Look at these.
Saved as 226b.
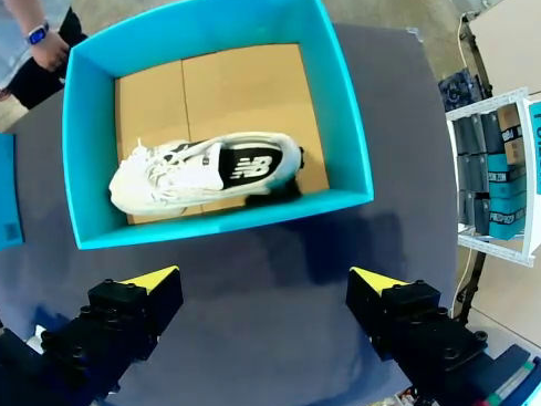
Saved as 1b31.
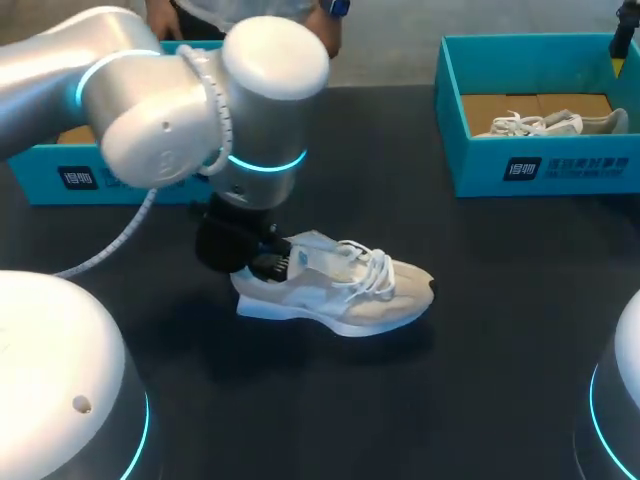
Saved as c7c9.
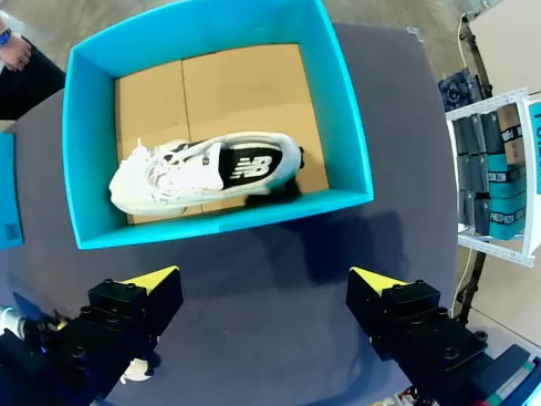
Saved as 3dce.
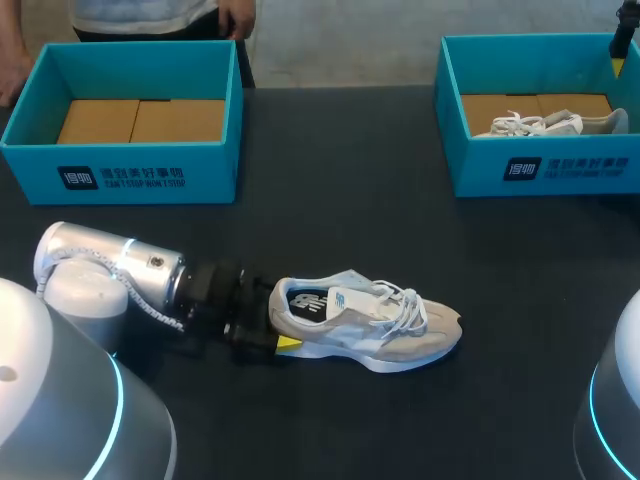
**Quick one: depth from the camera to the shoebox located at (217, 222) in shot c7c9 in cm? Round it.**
24 cm.

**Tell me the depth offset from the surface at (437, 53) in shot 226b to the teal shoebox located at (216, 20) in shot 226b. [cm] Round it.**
-89 cm.

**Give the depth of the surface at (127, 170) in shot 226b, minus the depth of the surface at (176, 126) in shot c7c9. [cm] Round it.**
-9 cm.

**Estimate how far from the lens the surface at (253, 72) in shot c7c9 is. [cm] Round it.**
35 cm.

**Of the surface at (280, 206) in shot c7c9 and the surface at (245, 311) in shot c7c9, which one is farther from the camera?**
The surface at (245, 311) in shot c7c9.

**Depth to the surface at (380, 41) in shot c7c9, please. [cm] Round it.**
36 cm.

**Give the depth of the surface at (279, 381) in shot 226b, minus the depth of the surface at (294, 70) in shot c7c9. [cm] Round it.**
6 cm.

